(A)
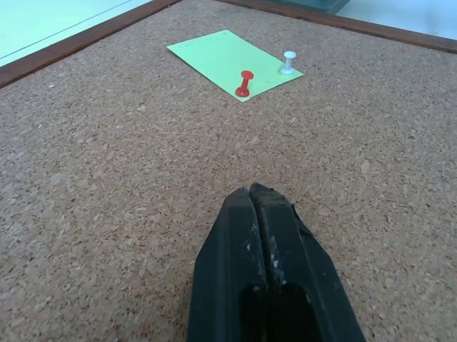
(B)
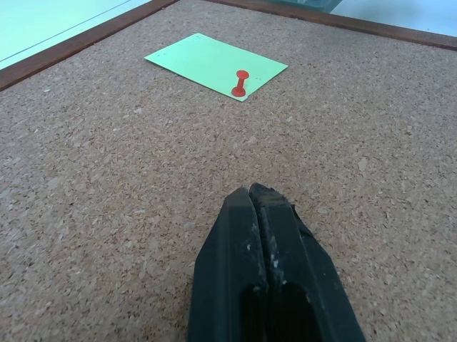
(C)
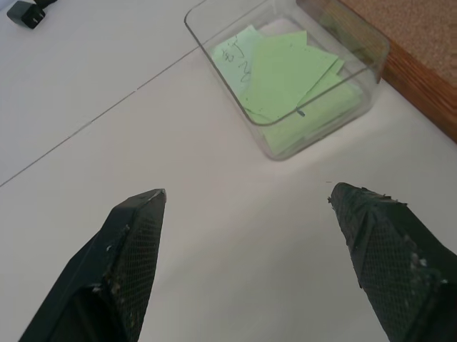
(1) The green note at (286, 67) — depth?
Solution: About 0.223 meters from the camera.
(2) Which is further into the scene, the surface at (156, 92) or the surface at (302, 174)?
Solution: Probably the surface at (156, 92).
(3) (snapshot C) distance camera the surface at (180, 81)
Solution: That's 0.273 meters.
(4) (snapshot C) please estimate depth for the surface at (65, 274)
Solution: The surface at (65, 274) sits about 0.060 meters away.
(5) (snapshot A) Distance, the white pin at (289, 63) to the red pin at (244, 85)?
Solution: I'd say 0.035 meters.
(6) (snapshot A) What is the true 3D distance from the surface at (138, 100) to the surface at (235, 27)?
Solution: Close to 0.111 meters.
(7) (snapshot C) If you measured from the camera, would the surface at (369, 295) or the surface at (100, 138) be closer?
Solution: The nearer one is the surface at (369, 295).
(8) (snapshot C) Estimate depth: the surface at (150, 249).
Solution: The surface at (150, 249) sits about 0.082 meters away.
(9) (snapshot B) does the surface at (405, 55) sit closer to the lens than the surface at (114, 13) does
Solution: Yes
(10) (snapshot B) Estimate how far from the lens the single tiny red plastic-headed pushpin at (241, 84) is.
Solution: About 0.159 meters.
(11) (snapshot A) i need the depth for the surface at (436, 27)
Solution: It's 0.249 meters away.
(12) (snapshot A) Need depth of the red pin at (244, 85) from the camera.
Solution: I'd estimate 0.150 meters.
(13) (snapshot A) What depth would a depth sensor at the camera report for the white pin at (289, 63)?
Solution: That's 0.164 meters.
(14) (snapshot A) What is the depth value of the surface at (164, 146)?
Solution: Somewhere near 0.125 meters.
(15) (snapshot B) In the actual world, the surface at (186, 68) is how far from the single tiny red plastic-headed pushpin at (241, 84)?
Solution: Straight line: 0.037 meters.
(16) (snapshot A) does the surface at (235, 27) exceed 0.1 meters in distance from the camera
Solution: Yes
